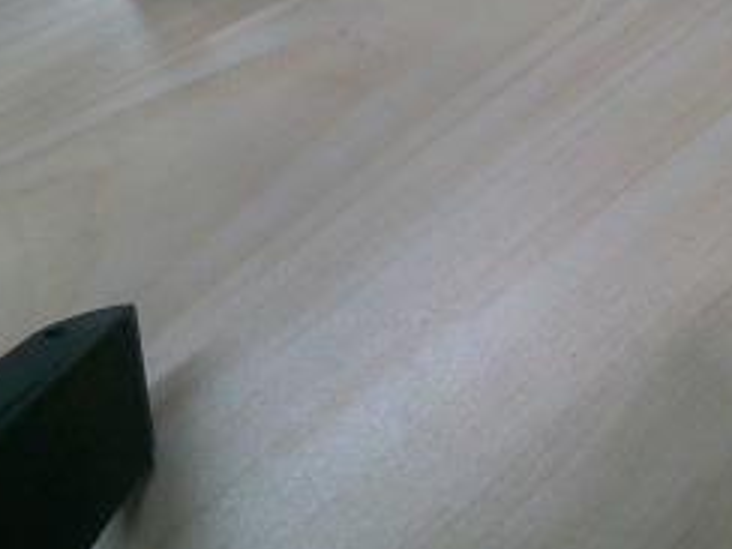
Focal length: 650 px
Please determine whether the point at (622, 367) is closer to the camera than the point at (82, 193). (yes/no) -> Yes
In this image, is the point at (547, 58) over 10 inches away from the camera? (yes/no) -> No
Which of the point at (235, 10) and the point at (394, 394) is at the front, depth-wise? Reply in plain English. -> The point at (394, 394) is the nearer one.
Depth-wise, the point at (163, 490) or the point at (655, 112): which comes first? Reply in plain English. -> The point at (163, 490) is closer.
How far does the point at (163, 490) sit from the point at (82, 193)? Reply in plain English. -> That's roughly 2.7 inches.
